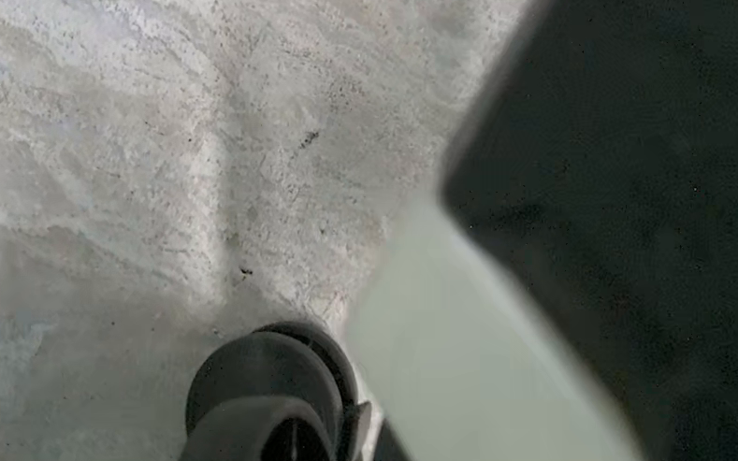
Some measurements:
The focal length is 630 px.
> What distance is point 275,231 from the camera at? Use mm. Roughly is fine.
264 mm
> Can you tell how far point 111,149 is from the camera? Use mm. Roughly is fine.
261 mm
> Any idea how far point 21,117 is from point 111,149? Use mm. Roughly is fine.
43 mm
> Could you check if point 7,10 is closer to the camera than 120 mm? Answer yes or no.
No
